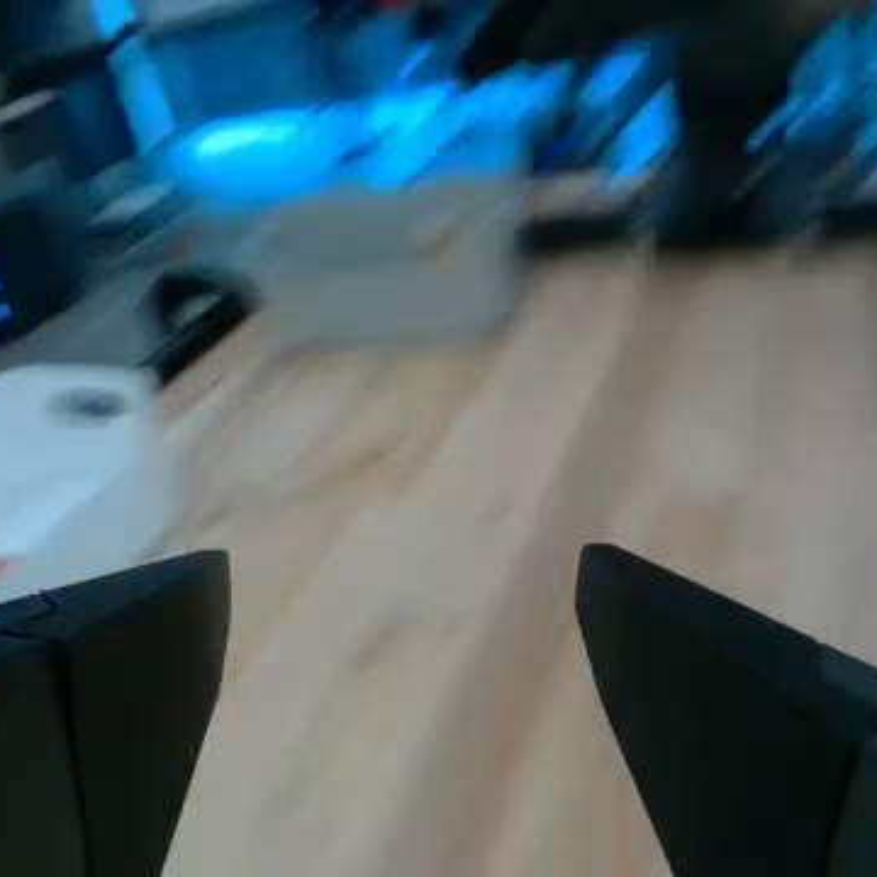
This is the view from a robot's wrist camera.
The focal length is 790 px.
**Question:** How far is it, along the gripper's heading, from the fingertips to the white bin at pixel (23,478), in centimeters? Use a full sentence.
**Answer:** Measured along the approach axis, the fingertips are short of the white bin at pixel (23,478) by 36.7 centimeters.

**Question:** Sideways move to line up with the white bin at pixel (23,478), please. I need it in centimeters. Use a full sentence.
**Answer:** The lateral move that lines the hand up with the white bin at pixel (23,478) is 20.5 centimeters to the left.

